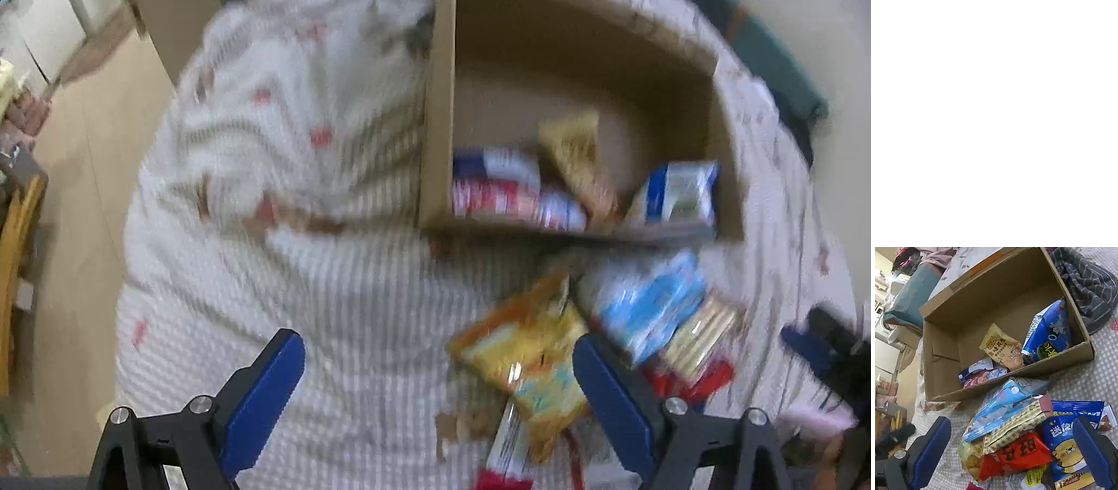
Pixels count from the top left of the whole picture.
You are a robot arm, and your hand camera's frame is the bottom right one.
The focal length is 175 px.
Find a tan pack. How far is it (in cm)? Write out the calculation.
Location: (1002, 349)
Edge pixels: (995, 361), (1012, 338)
Size in pixels = sqrt((1012 - 995)**2 + (361 - 338)**2) = 29 px
Actual size ~ 5.2 cm
Depth = focal length * actual size / size in pixels = 175 * 5.2 / 29 = 31.4 cm
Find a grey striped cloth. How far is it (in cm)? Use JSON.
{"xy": [1089, 282], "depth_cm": 24.6}
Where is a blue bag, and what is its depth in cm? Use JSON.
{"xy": [1048, 332], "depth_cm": 22.2}
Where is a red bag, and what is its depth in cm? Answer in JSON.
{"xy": [1019, 452], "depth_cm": 16.8}
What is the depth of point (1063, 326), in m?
0.224
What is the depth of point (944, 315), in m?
0.341
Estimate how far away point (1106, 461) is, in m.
0.067
